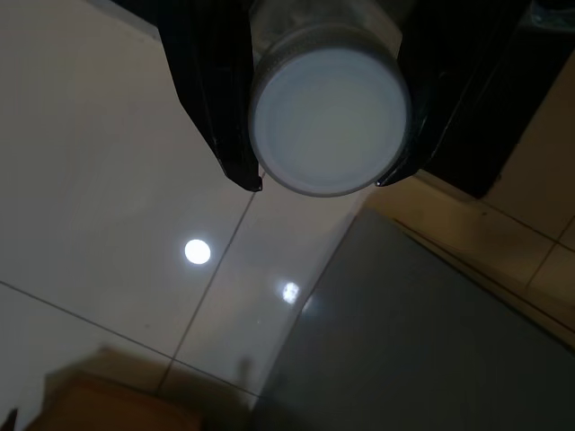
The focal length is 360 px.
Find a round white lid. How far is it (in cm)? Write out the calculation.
Location: (328, 125)
Edge pixels: (252, 121), (407, 121)
Size in the image = 407 - 252 = 155 px
Actual size ≈ 3.3 cm
Depth = focal length · actual size / size in the image = 360 · 3.3 / 155 = 7.7 cm
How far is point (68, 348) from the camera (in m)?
0.804
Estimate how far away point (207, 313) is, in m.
0.790
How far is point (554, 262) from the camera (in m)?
0.807
